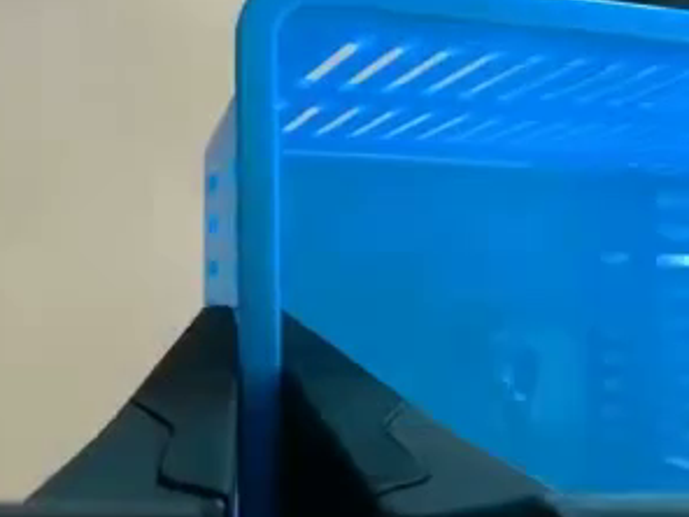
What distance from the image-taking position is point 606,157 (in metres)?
0.185

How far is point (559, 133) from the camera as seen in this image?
16.5 centimetres

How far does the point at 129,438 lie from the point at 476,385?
0.117m

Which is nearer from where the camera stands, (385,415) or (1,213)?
(385,415)

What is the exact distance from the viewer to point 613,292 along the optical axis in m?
0.189

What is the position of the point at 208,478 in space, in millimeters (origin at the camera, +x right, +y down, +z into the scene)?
(-11, 18, 61)

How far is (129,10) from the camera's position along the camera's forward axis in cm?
29.5

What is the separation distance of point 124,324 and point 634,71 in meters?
0.194

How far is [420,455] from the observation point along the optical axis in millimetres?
69

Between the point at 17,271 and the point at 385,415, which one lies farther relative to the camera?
the point at 17,271

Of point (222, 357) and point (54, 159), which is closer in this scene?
point (222, 357)

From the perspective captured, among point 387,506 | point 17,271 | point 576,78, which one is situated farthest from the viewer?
point 17,271

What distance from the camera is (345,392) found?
8.1 cm

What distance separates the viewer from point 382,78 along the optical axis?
124mm

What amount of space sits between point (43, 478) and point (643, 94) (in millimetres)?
207

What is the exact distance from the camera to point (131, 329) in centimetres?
26.9

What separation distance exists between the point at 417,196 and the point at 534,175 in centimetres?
3.1

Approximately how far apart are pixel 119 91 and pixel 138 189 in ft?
0.132

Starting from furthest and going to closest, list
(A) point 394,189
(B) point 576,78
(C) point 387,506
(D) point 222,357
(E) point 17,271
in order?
1. (E) point 17,271
2. (A) point 394,189
3. (B) point 576,78
4. (D) point 222,357
5. (C) point 387,506

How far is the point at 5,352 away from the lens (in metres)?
0.241

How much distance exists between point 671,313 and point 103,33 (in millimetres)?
217

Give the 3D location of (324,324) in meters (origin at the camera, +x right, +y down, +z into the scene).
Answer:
(-0.005, 0.014, 0.159)

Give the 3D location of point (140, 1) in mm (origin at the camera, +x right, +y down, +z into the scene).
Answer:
(-83, -106, 299)
